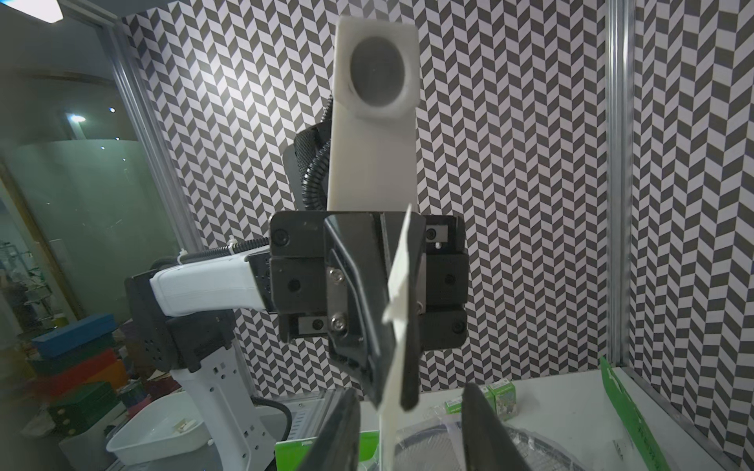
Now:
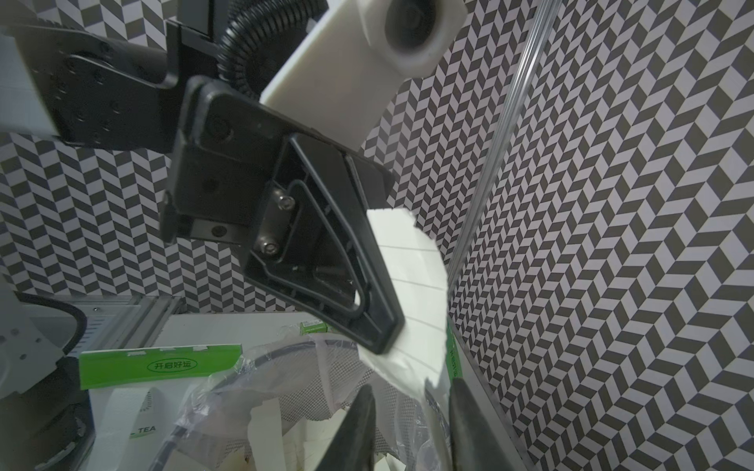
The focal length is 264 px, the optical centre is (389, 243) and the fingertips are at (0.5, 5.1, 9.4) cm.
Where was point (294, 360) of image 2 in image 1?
[429, 448]
